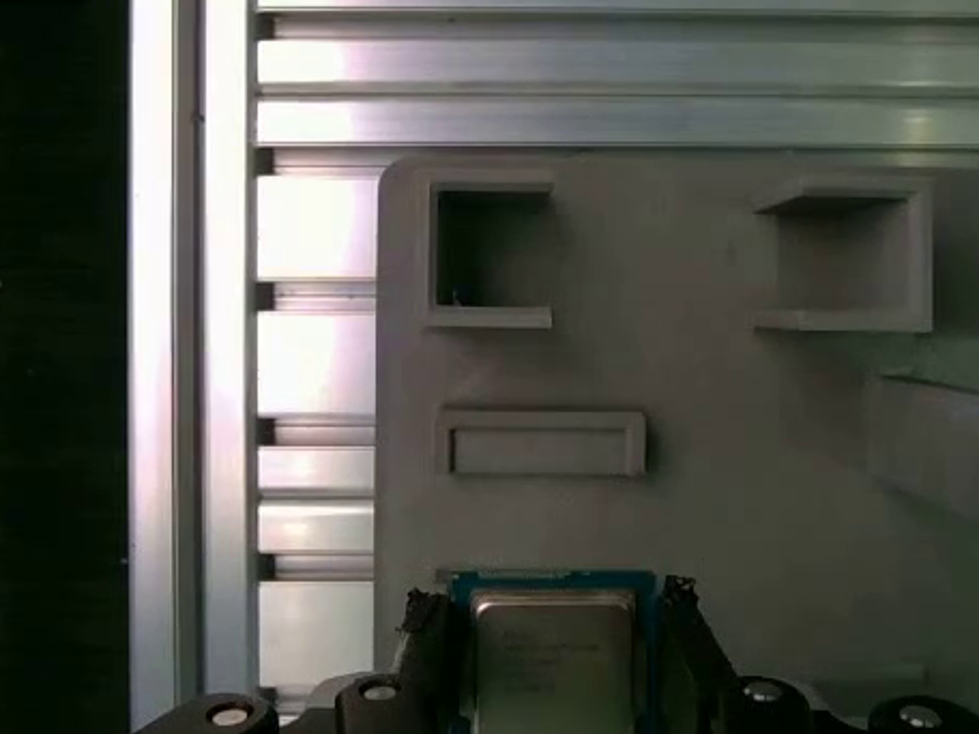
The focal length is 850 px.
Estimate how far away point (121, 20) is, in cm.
110.8
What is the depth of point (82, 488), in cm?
109.7
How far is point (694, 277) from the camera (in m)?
0.25
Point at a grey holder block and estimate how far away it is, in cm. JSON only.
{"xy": [855, 235], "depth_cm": 23.9}
